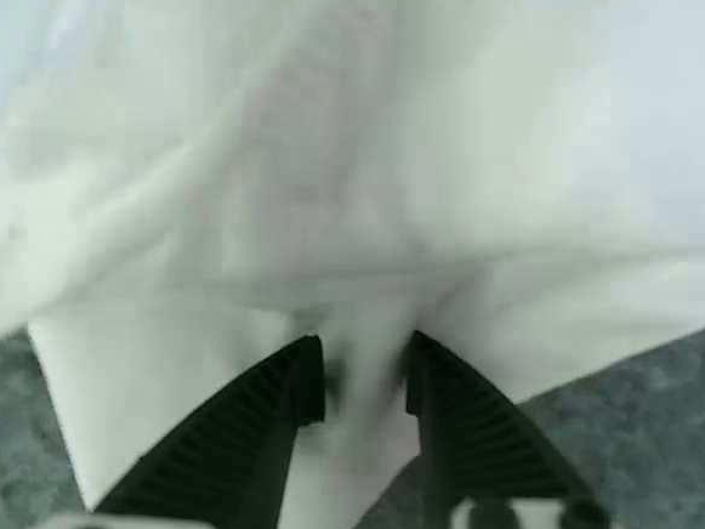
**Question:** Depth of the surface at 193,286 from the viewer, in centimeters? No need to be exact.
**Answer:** ~14 centimeters.

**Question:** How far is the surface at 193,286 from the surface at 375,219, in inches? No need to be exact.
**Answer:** ~2 inches.

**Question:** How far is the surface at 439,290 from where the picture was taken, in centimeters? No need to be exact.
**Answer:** ~13 centimeters.

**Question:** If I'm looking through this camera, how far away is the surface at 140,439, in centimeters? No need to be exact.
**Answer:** ~14 centimeters.

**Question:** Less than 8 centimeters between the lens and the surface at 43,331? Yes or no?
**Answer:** No.

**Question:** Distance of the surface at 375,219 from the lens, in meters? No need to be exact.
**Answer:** ~0.13 meters.

